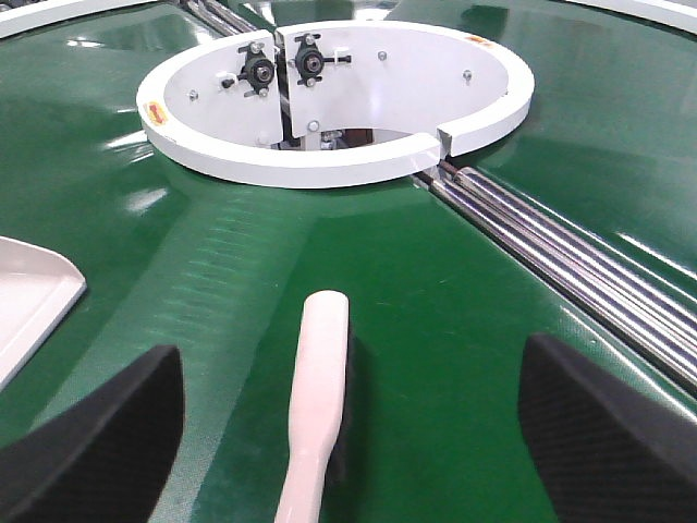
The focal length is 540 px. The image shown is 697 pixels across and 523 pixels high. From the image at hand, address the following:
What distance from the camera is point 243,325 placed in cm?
50.2

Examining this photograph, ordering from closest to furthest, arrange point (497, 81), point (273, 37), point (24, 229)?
point (24, 229), point (497, 81), point (273, 37)

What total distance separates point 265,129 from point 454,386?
0.841 m

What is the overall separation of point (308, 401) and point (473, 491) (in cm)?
13.0

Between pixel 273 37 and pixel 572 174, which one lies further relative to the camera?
pixel 273 37

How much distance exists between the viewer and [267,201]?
0.663m

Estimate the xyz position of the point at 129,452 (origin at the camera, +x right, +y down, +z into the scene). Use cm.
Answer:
(-4.0, 3.8, 9.8)

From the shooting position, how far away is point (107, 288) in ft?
1.784

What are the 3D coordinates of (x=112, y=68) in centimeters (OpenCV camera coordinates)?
(-45.4, -33.5, 104.1)

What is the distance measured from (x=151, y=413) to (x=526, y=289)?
478 mm

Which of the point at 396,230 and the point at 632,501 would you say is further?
the point at 396,230

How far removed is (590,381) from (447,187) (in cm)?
60.3

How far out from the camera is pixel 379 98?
1.188m

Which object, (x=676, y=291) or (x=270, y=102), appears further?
(x=270, y=102)

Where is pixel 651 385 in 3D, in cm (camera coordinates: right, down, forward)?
(24.7, 11.7, 44.1)

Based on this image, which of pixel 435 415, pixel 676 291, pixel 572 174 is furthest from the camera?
pixel 572 174

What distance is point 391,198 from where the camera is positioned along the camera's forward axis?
2.191 ft

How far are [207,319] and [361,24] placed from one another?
2.723 feet

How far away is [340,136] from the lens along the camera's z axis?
125.0cm

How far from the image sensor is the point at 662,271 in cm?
55.6

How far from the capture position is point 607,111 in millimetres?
869

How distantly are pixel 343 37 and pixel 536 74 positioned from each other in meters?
0.399

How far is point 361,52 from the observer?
114.6 centimetres
